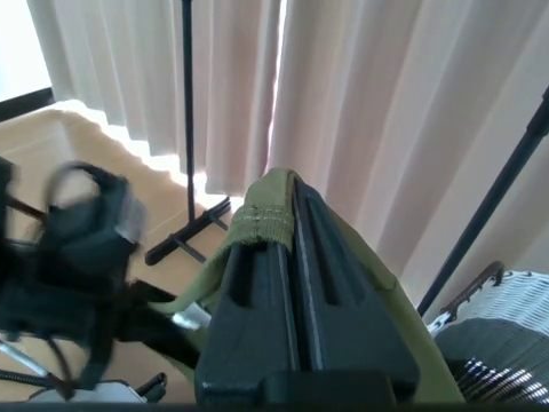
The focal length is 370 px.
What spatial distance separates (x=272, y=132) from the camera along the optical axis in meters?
1.065

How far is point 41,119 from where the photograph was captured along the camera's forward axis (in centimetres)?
176.4

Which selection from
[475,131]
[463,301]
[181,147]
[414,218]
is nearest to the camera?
[463,301]

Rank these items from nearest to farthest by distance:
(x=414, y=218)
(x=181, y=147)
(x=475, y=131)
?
(x=475, y=131) → (x=414, y=218) → (x=181, y=147)

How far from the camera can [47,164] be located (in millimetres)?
1533

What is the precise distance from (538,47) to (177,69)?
0.962 meters

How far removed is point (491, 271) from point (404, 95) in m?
0.400

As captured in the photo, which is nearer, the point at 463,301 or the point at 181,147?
the point at 463,301

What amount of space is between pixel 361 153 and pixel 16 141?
61.23 inches

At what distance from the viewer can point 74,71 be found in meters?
1.708

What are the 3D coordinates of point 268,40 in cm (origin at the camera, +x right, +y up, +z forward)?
(-1.5, 40.2, 90.4)

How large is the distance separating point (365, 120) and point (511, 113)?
29.6 centimetres

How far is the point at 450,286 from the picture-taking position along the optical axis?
3.219 feet

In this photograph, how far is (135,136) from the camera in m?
1.654

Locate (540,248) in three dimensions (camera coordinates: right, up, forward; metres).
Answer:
(0.555, -0.090, 0.798)

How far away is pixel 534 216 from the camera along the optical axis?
77.2 cm

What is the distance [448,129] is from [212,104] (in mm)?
690

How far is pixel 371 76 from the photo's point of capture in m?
0.825

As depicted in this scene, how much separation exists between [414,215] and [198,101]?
777mm

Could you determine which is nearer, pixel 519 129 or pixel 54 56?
pixel 519 129

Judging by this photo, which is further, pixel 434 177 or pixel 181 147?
pixel 181 147

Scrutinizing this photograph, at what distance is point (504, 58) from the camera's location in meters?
0.671

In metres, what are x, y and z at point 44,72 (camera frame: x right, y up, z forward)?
(-1.149, 0.665, 1.789)
